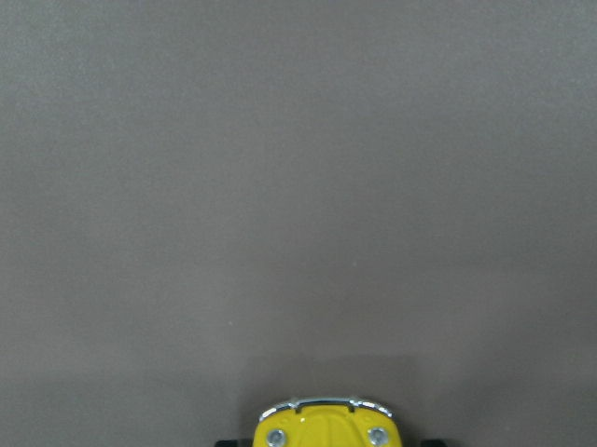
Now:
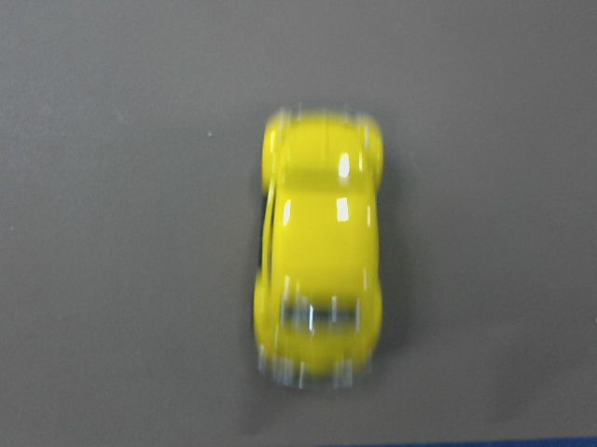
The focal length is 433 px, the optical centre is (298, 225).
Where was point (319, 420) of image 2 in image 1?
out of view
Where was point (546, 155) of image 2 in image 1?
out of view
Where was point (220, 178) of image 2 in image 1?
out of view
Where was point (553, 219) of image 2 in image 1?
out of view
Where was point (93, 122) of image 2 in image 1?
out of view
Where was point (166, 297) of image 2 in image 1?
out of view
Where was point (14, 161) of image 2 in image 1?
out of view
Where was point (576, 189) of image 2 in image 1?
out of view
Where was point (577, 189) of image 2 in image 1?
out of view
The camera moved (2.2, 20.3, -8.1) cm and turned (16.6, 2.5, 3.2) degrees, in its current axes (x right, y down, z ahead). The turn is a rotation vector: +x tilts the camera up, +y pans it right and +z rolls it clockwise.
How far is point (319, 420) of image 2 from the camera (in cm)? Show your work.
In image 1: out of view, so can't triangulate
Estimated depth ≈ 17.1 cm
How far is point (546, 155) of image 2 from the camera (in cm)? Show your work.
In image 1: out of view, so can't triangulate
Estimated depth ≈ 20.3 cm
